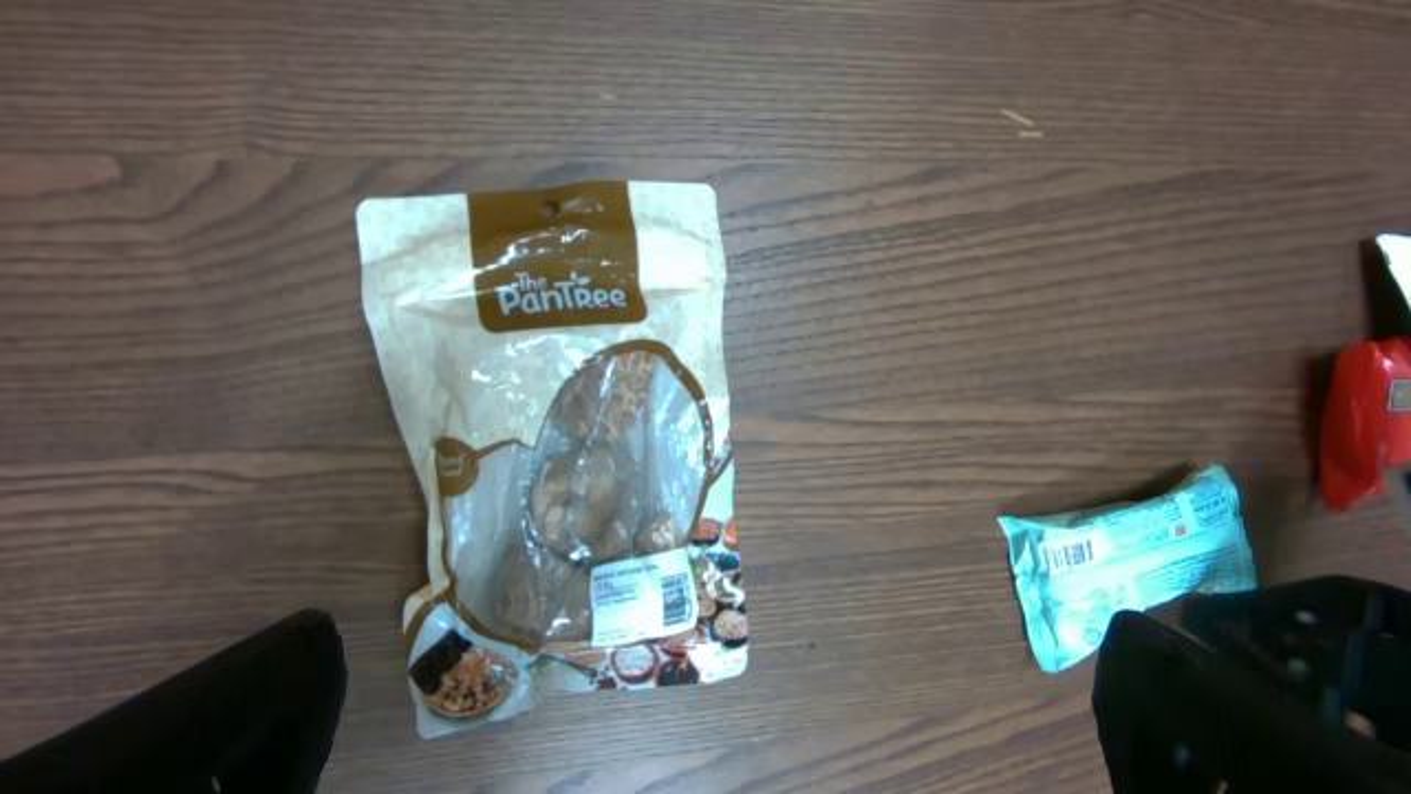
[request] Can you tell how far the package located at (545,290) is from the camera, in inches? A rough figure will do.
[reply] 12
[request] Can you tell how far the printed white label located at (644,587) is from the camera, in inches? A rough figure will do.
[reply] 12
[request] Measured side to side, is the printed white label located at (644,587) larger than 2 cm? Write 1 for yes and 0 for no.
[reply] 1
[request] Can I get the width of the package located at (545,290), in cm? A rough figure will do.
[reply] 13
